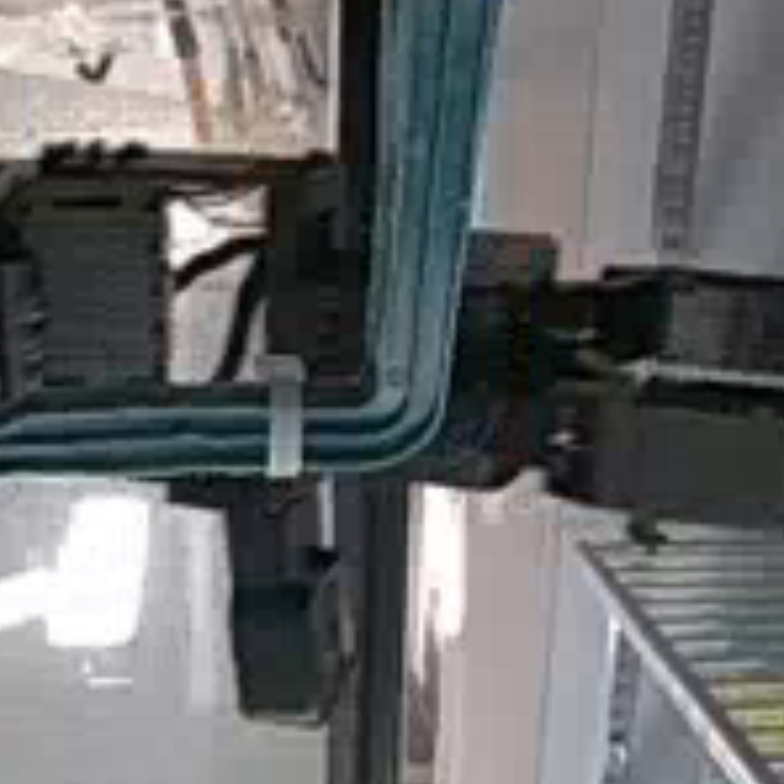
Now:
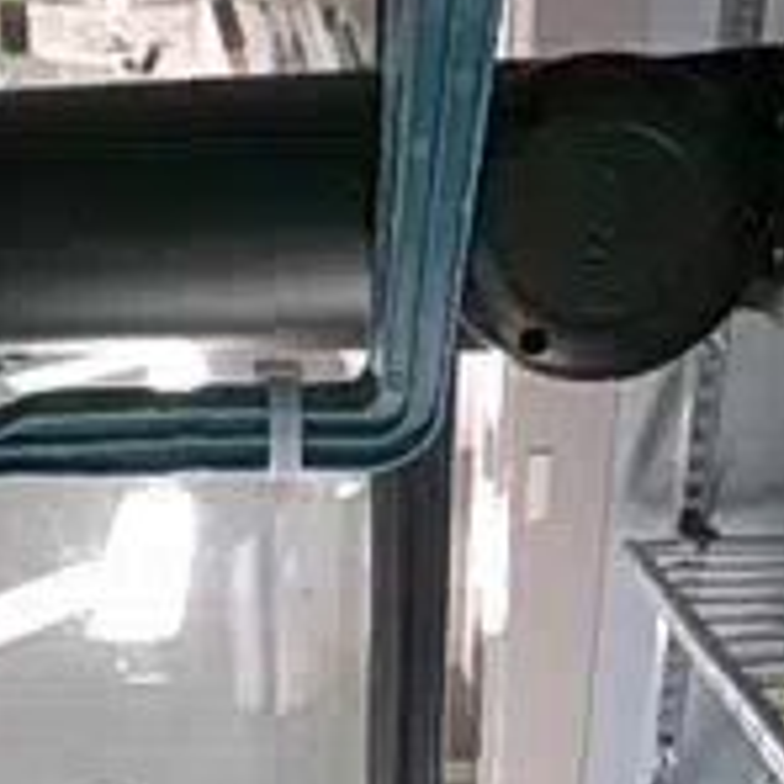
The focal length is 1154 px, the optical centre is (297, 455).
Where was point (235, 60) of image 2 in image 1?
[190, 68]
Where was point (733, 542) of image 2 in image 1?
[679, 546]
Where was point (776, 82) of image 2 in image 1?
moved
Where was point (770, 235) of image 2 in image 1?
moved
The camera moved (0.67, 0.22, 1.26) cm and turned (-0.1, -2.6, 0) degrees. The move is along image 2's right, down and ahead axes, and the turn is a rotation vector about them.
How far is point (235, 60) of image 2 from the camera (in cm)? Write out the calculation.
Match in image 1: (190, 68)
Lens distortion: small
Corrected for the turn = (190, 68) rotated by (0.1, 2.6, 0) degrees = (243, 67)
Parallax in x = 243 − 235 = 8 px, too small to triangulate
Depth by eye ≈ 60.5 cm
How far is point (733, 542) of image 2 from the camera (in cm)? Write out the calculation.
Match in image 1: (679, 546)
Lens distortion: small
Corrected for the turn = (679, 546) rotated by (0.1, 2.6, 0) degrees = (738, 545)
Parallax in x = 738 − 733 = 5 px, too small to triangulate
Depth by eye ≈ 57.9 cm
